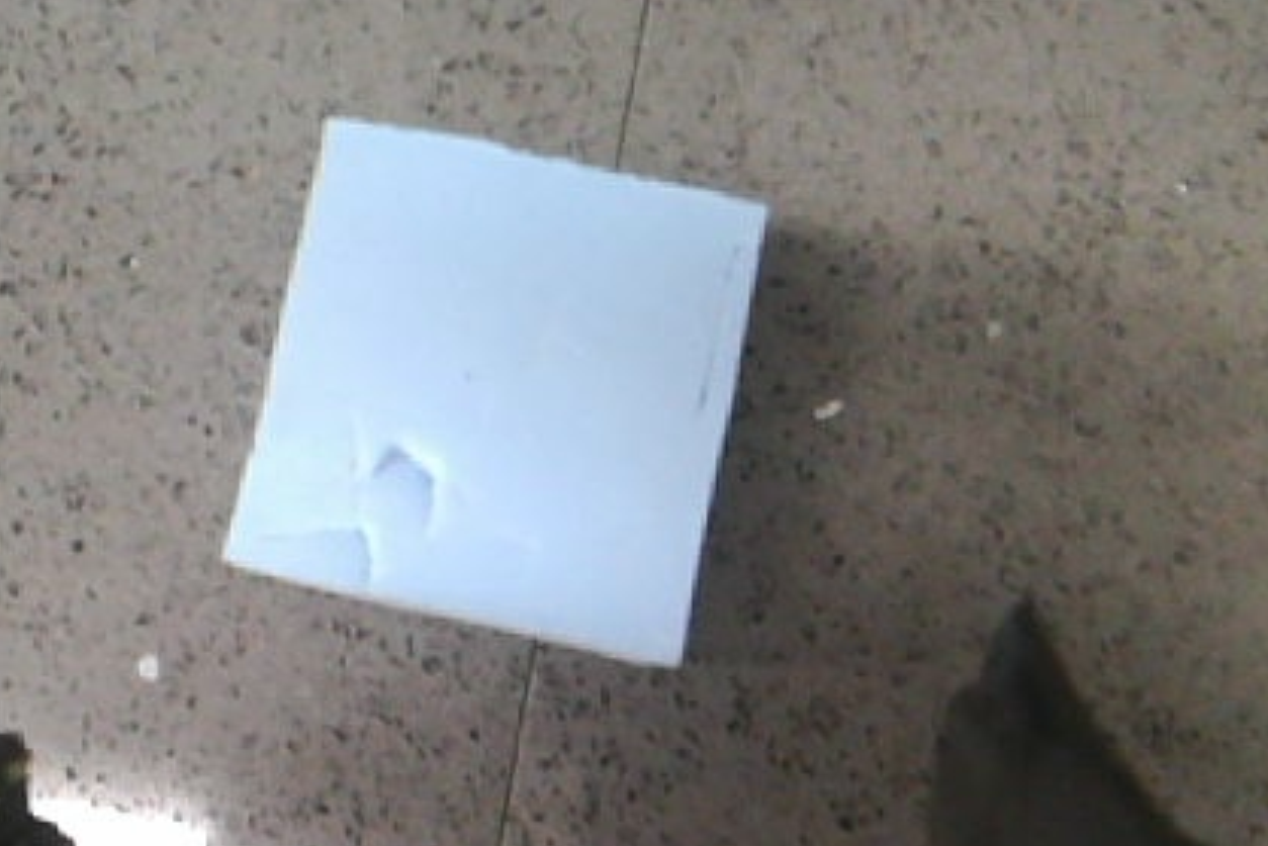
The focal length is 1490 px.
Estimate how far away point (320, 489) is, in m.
0.192
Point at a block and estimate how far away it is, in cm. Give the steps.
Location: (492, 413)
Opposite edges: (450, 617), (552, 158)
Span in the image = √((552 - 450)² + (617 - 158)²) = 470 px
Physical span ≈ 6.2 cm
Depth = focal length × physical span / span in the image = 1490 × 6.2 / 470 = 19.7 cm
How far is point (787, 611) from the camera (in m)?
0.246
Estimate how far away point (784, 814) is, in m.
0.241
